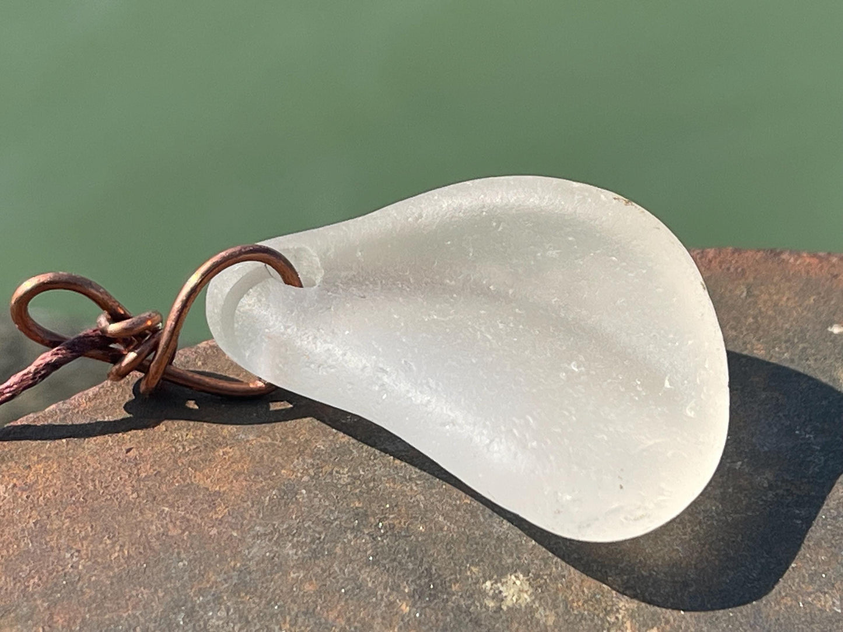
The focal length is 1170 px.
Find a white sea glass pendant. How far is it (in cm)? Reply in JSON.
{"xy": [507, 344], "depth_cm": 7.4}
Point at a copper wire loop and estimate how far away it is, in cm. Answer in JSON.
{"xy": [149, 327], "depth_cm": 7.5}
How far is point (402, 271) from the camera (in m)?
0.076
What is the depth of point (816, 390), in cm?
7.8
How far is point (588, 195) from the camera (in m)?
0.074
